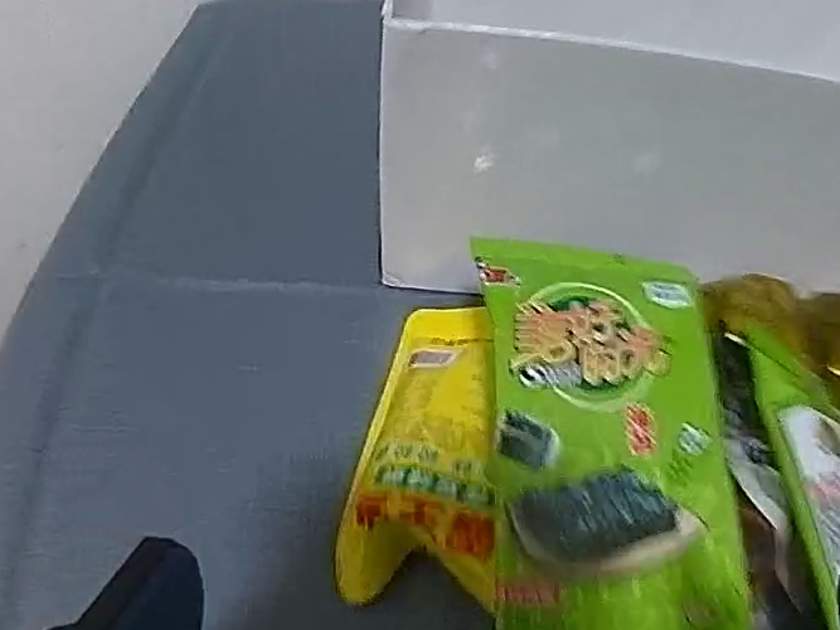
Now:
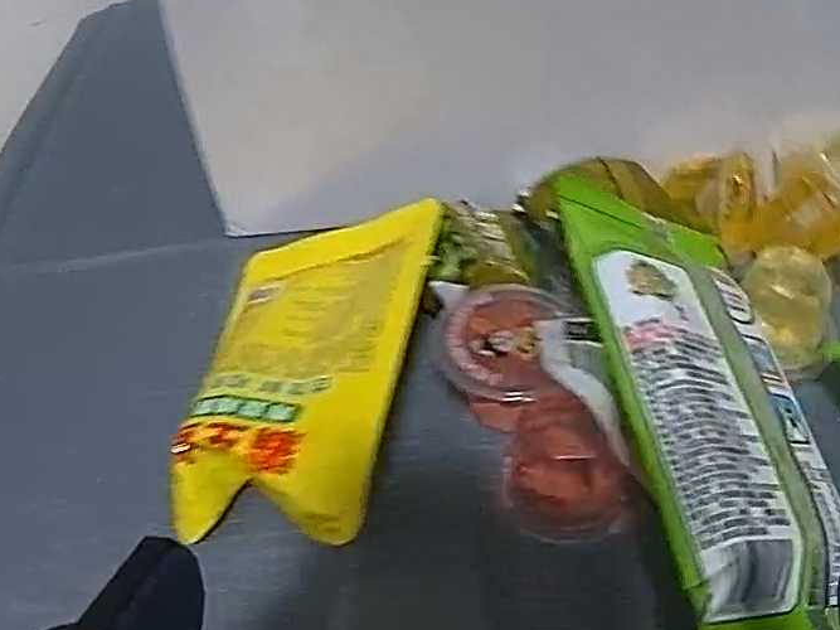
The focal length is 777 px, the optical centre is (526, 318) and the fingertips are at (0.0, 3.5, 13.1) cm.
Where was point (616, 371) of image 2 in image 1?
[799, 511]
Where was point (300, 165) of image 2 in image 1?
[465, 229]
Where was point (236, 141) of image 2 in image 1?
[413, 198]
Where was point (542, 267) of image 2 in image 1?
[720, 386]
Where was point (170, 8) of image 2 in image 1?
[388, 60]
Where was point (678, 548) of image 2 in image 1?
out of view
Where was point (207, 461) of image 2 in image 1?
[384, 530]
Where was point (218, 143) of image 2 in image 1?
[395, 196]
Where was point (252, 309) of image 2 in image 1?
[420, 372]
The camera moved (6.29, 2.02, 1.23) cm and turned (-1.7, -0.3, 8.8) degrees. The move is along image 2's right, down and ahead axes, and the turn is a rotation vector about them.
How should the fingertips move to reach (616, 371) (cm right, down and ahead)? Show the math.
Same point in image 1: (799, 511)
Lens distortion: too large to triangulate
Depth ≈ 20.1 cm
Right of the camera = (x - centre x) × depth / focal length = (616 - 526) × 20.1 / 777 = 2.3 cm
Down from the camera = (y - centre y) × depth / focal length = (371 - 318) × 20.1 / 777 = 1.4 cm
Offset = (right, down, depth) - fingertips = (2.3, 1.4, 20.1) - (0.0, 3.5, 13.1) = (2.3, -2.1, 7.0) cm
If I closed now, would that point be between the fingertips? no
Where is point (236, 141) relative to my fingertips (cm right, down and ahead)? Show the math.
Same point in image 1: (413, 198)
Lens distortion: too large to triangulate
Depth ≈ 26.9 cm
Right of the camera ≈ -10.8 cm
Down from the camera ≈ -6.6 cm
Offset = (right, down, depth) - fingertips = (-10.8, -6.6, 26.9) - (0.0, 3.5, 13.1) = (-10.8, -10.1, 13.8) cm
If I closed now, would that point be between the fingertips? no
